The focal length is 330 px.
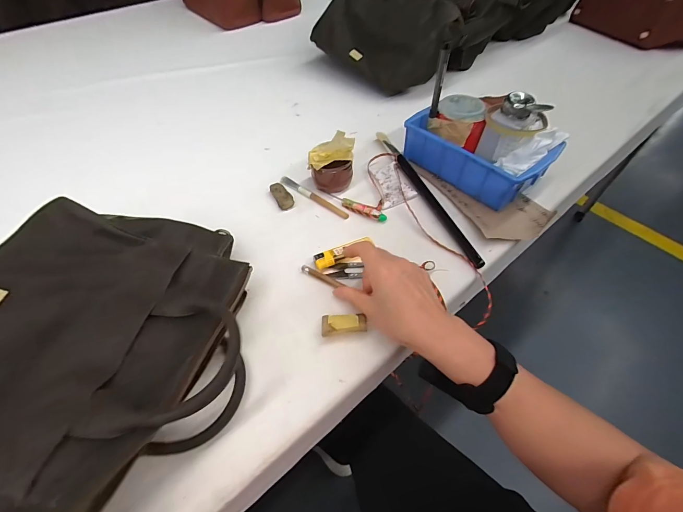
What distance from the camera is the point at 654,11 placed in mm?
790

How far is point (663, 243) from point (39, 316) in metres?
1.985

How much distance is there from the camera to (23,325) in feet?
0.915

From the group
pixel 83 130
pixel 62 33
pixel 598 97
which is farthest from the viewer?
pixel 62 33

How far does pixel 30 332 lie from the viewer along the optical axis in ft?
0.918

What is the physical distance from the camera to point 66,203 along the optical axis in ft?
1.095

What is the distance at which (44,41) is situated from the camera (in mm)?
807

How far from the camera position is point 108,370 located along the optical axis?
0.284 meters

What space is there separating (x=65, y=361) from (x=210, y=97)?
0.592 meters

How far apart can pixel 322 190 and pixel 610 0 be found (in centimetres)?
98.2

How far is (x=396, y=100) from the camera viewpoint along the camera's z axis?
2.176 ft

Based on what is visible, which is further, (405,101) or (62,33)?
(62,33)

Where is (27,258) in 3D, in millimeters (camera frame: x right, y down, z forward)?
(-280, 2, 298)

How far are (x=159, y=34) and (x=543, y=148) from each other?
0.957 metres

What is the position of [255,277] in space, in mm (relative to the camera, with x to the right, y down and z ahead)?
(-105, 26, 409)

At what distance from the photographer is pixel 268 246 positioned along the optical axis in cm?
44.2

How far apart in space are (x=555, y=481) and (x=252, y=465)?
0.276 m

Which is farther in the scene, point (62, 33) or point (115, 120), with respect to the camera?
point (62, 33)

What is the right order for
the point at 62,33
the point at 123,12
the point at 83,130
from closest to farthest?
the point at 83,130
the point at 62,33
the point at 123,12

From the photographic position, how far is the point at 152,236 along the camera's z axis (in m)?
0.362

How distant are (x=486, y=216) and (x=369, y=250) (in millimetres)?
212

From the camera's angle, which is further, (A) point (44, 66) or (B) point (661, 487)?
(A) point (44, 66)

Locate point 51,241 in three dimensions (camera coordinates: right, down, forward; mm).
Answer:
(-272, -14, 313)
